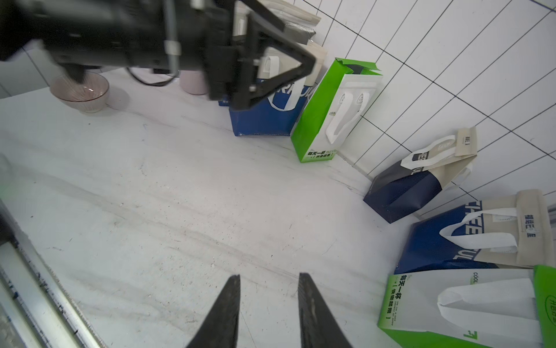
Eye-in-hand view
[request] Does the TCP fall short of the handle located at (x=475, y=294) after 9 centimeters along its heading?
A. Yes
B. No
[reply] A
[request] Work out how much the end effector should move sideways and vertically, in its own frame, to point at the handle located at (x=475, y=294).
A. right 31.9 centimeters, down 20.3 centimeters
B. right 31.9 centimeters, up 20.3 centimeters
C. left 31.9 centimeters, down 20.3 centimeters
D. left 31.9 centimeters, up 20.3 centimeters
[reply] A
